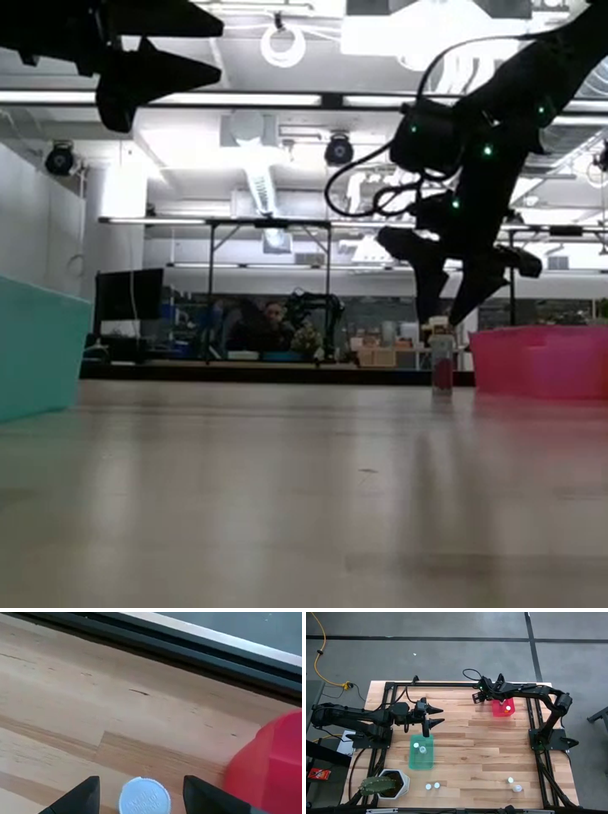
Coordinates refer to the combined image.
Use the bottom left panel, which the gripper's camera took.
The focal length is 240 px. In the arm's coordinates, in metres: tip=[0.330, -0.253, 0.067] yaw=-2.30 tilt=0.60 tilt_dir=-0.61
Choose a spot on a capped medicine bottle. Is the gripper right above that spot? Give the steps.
Capped medicine bottle: at (143, 804)
Going straight down, the gripper lands at: (144, 785)
Offset right in the image ≈ -0.001 m
Offset up in the image ≈ -0.009 m
Image right, in the arm's axes = (cos(yaw), sin(yaw)) = (cos(-2.30), sin(-2.30)) = (-0.666, -0.746)
Image up, in the arm's axes = (-sin(yaw), cos(yaw)) = (0.746, -0.666)
Move = offset right × image right + offset up × image up = -0.001 × (-0.666, -0.746) + (-0.009) × (0.746, -0.666) = (-0.006, 0.007) m
New position = tip + move = (0.330, -0.253) + (-0.006, 0.007) = (0.324, -0.246) m
Distance to move = √((-0.006)² + 0.007²) = 0.009 m
Lined up (within 0.02 m)? 0.009 < 0.02, so yes
